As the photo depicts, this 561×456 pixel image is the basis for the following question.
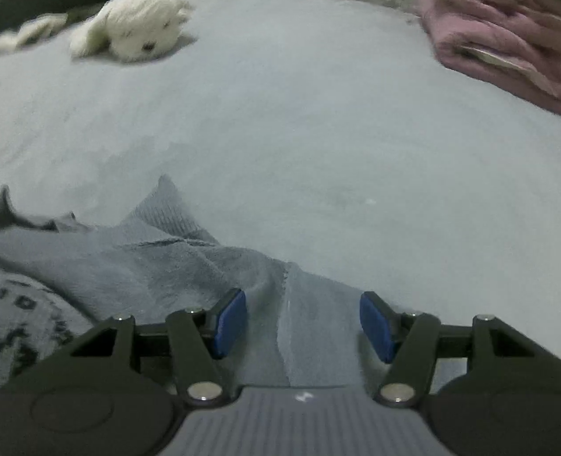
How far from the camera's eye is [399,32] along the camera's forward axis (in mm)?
722

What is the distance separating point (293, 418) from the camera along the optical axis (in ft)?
0.163

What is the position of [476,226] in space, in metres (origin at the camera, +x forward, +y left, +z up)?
(0.241, -0.165, 0.000)

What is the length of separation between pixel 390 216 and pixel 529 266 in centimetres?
13.4

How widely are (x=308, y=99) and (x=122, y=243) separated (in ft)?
0.923

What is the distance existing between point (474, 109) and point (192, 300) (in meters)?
0.485

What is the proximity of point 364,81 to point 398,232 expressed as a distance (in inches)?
11.51

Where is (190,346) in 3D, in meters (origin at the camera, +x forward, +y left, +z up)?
(0.075, 0.022, -0.029)

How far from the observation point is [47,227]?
17.0 centimetres

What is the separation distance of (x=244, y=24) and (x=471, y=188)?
22.47 inches

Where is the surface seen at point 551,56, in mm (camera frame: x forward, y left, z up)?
(459, -594, 377)

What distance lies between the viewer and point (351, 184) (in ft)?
0.854

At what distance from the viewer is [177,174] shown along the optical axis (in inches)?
9.86

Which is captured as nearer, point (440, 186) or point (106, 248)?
point (106, 248)

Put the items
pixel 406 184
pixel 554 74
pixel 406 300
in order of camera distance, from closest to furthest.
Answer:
pixel 406 300, pixel 406 184, pixel 554 74

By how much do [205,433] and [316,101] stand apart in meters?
0.368

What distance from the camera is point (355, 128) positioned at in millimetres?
328

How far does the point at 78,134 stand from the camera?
0.282 meters

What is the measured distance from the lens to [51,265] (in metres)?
0.139

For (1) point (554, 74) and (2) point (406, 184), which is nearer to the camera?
(2) point (406, 184)

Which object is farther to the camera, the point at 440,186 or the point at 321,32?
the point at 321,32

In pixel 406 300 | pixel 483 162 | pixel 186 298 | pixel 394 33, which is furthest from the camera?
pixel 394 33

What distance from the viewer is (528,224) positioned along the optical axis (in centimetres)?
25.1
